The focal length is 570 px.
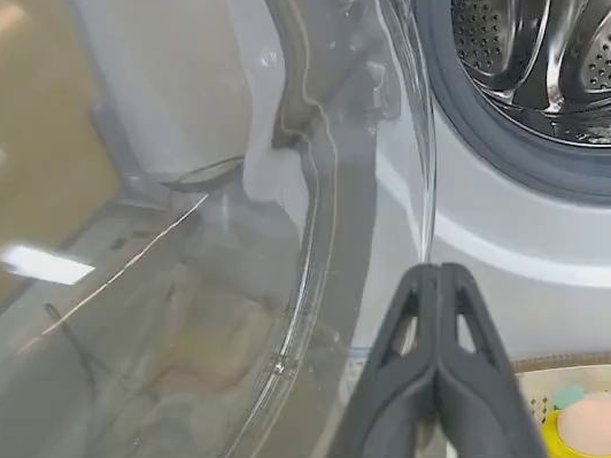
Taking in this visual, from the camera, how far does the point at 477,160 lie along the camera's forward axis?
0.466 m

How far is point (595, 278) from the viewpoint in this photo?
0.483 m

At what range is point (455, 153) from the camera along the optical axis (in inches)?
18.42

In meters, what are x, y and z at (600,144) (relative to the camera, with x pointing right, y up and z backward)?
(0.251, 0.075, -0.447)

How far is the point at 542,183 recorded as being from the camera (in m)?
0.458

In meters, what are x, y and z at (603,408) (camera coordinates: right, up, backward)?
(0.269, -0.167, -0.467)

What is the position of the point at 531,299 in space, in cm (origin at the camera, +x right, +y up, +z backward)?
(21.4, -6.8, -51.2)

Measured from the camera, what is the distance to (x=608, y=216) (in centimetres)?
45.8

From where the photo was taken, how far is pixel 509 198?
47.7cm

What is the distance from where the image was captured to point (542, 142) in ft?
1.472

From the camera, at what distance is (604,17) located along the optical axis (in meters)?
0.697

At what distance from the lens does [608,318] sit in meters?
0.498
